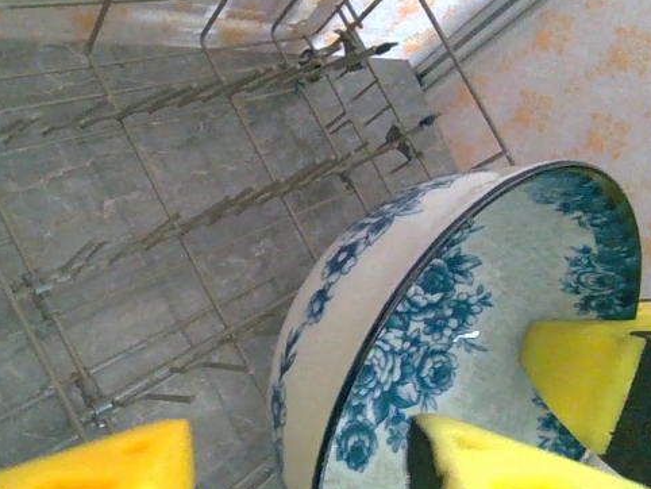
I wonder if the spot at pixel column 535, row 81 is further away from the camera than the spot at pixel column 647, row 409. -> yes
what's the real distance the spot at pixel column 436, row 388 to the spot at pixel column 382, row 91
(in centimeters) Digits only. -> 53.1
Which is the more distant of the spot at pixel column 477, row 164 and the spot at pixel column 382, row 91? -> spot at pixel column 477, row 164
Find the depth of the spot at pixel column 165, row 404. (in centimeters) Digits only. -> 38.2
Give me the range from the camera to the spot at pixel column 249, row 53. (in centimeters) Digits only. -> 55.7
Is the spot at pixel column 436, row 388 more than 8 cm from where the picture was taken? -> yes
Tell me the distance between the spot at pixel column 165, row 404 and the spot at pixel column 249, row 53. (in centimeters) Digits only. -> 36.6
